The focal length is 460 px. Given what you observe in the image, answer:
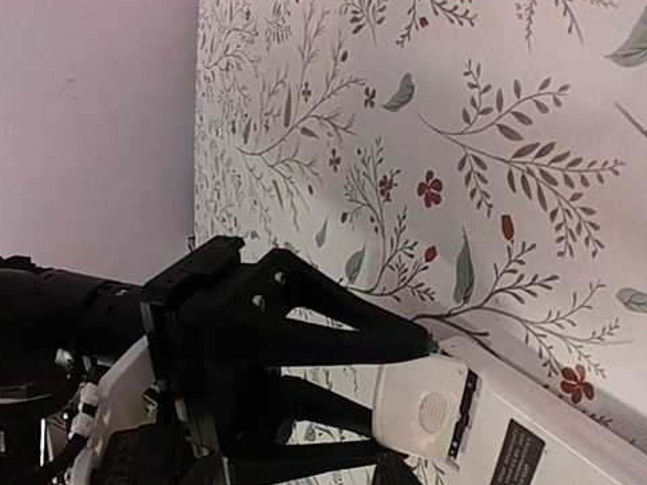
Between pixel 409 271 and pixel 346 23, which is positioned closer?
pixel 409 271

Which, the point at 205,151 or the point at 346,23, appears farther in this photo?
the point at 205,151

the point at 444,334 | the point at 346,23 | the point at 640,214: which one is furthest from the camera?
the point at 346,23

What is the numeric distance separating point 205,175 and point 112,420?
1.739 ft

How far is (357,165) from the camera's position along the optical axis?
25.7 centimetres

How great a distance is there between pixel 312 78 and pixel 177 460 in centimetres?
25.1

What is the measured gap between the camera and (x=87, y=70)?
61.7 centimetres

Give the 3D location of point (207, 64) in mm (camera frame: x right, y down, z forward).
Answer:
(-155, -243, 577)

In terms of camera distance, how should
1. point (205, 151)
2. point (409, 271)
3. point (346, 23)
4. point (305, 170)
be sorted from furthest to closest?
point (205, 151)
point (305, 170)
point (346, 23)
point (409, 271)

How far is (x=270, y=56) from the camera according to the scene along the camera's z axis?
14.20 inches

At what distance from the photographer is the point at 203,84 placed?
1.965 ft

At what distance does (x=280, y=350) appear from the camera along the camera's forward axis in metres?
0.155

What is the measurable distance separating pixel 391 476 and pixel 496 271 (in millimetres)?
110

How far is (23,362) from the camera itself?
0.160 metres

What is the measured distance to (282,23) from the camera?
13.08 inches

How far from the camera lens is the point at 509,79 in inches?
5.95

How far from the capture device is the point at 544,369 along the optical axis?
149 mm

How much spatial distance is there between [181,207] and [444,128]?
658mm

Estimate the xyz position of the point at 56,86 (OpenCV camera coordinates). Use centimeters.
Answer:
(-41.8, -24.9, 60.6)

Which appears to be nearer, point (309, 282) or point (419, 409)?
point (419, 409)

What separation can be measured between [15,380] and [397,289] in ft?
0.617

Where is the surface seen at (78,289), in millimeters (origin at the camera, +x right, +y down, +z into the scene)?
(-122, 24, 204)

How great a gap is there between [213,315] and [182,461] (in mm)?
50
